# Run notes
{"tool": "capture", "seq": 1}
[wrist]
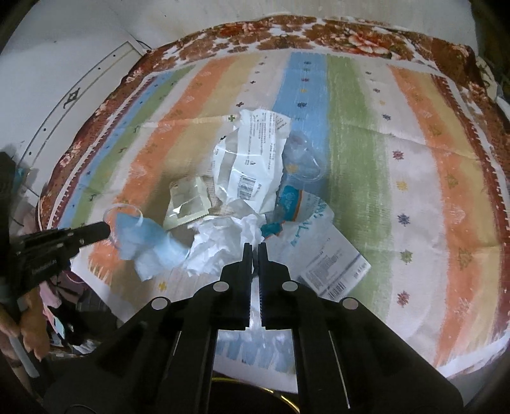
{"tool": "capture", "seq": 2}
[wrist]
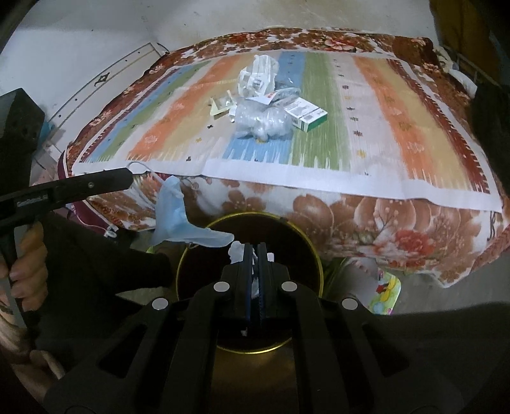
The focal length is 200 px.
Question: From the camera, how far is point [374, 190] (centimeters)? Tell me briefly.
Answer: Point [374, 190] sits 27.4 cm from the camera.

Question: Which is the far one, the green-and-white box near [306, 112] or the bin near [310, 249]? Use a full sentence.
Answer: Depth comparison of the green-and-white box near [306, 112] and the bin near [310, 249]: the farther is the green-and-white box.

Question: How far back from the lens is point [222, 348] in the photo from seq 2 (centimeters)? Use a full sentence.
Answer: The photo places point [222, 348] in the photo from seq 2 at a depth of 23.4 cm.

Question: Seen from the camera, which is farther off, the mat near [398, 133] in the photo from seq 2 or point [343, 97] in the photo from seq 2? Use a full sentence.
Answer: Between the mat near [398, 133] in the photo from seq 2 and point [343, 97] in the photo from seq 2, the greater distance from the camera belongs to point [343, 97] in the photo from seq 2.

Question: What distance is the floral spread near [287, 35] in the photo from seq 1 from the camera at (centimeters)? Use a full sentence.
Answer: In camera coordinates, the floral spread near [287, 35] in the photo from seq 1 has a depth of 59.5 cm.

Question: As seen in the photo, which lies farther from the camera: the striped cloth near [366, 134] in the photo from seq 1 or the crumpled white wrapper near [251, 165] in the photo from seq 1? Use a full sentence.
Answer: Measured from the camera, the farther of the striped cloth near [366, 134] in the photo from seq 1 and the crumpled white wrapper near [251, 165] in the photo from seq 1 is the striped cloth.

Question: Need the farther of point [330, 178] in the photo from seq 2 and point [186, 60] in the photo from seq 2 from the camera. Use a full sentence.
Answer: Between point [330, 178] in the photo from seq 2 and point [186, 60] in the photo from seq 2, the greater distance from the camera belongs to point [186, 60] in the photo from seq 2.

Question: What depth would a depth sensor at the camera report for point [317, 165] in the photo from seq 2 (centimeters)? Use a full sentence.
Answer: Point [317, 165] in the photo from seq 2 sits 31.1 cm from the camera.

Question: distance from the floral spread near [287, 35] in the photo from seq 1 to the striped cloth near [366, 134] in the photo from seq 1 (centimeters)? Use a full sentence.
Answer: A straight line from the floral spread near [287, 35] in the photo from seq 1 to the striped cloth near [366, 134] in the photo from seq 1 would be 65.0 cm long.

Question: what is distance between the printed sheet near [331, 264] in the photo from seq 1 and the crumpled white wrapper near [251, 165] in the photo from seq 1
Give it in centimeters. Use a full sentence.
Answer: The distance from the printed sheet near [331, 264] in the photo from seq 1 to the crumpled white wrapper near [251, 165] in the photo from seq 1 is 15.0 cm.

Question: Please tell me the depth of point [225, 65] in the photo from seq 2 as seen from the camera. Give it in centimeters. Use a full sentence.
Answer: The photo places point [225, 65] in the photo from seq 2 at a depth of 74.6 cm.

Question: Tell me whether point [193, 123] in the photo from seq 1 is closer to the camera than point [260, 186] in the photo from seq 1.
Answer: Nope

